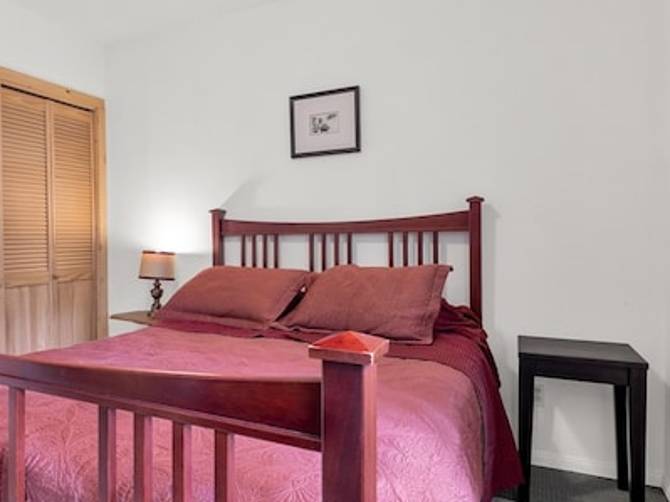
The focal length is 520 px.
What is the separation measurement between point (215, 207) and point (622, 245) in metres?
2.13

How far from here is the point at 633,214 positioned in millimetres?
2462

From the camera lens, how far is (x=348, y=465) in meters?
0.72

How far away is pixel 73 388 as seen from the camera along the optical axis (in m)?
0.89

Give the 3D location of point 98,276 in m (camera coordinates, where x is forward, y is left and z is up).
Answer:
(3.51, 1.68, -0.18)

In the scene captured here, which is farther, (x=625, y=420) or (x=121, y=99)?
(x=121, y=99)

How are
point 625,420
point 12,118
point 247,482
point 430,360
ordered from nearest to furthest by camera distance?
point 247,482
point 430,360
point 625,420
point 12,118

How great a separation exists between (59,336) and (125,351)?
1.63m

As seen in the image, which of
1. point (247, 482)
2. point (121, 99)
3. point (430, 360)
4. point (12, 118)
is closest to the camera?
point (247, 482)

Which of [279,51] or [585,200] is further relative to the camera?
[279,51]

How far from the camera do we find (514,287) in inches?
103

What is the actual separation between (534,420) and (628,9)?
1888 mm

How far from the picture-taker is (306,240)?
297cm

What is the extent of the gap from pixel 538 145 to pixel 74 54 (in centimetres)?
287

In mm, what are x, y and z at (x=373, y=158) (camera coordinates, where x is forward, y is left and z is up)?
(2844, -193, 501)

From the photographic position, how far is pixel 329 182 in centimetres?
293

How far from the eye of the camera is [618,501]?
2.34 metres

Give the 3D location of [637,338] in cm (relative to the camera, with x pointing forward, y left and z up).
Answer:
(248, -128, -37)

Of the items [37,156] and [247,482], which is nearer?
[247,482]

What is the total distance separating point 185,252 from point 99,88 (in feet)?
4.49

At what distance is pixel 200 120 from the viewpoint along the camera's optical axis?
3227 millimetres

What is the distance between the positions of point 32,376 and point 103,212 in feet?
9.30

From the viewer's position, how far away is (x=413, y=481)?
3.63 ft
